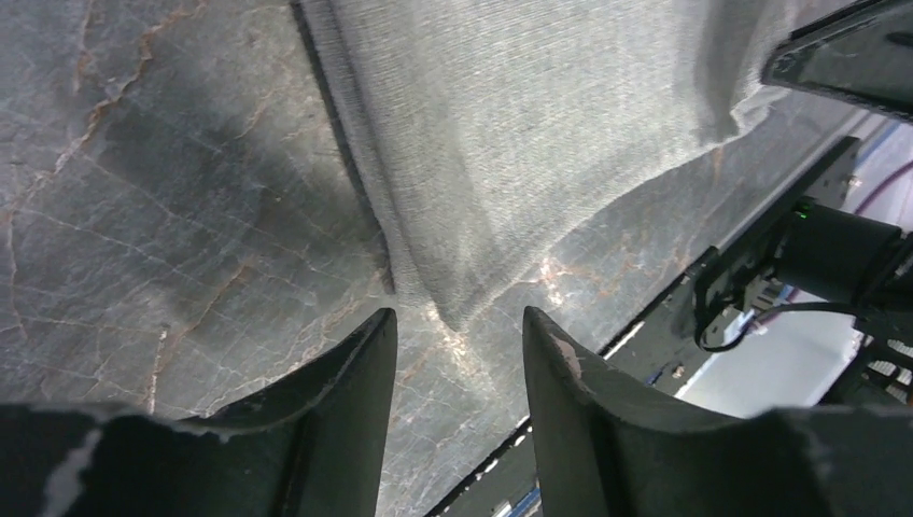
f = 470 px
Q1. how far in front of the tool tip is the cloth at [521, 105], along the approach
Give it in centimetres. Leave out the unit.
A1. 6.8

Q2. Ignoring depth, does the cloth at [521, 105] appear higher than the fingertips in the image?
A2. yes

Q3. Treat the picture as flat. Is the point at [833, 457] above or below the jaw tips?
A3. below

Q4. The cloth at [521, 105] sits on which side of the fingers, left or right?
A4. right

